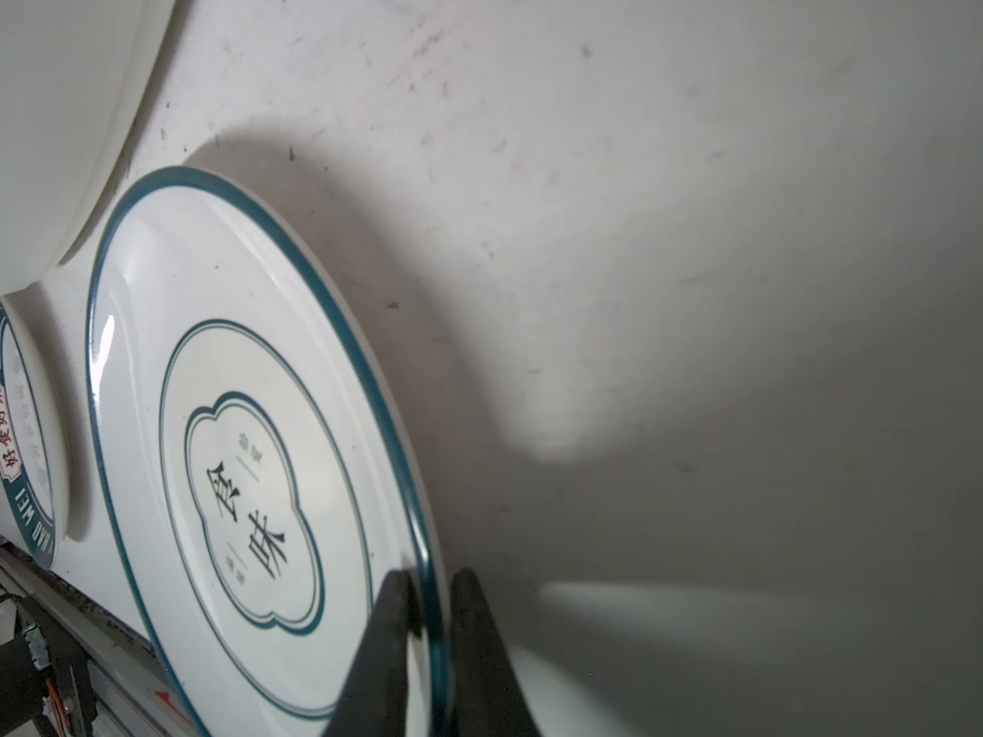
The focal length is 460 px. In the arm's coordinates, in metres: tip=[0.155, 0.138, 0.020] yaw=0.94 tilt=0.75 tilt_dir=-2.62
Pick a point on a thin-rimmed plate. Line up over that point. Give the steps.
Thin-rimmed plate: at (258, 462)
Where the gripper would land: (449, 570)
Offset right in the image ~ -0.065 m
Offset up in the image ~ 0.007 m
Image right, in the arm's axes = (cos(yaw), sin(yaw)) = (cos(0.94), sin(0.94)) = (0.590, 0.808)
Image up, in the arm's axes = (-sin(yaw), cos(yaw)) = (-0.808, 0.590)
Move = offset right * image right + offset up * image up = -0.065 * (0.590, 0.808) + 0.007 * (-0.808, 0.590) = (-0.044, -0.048) m
Target = tip + move = (0.155, 0.138) + (-0.044, -0.048) = (0.111, 0.090) m
Distance to move = sqrt((-0.044)**2 + (-0.048)**2) = 0.065 m
Already lined up (within 0.02 m)? 0.065 >= 0.02, so no
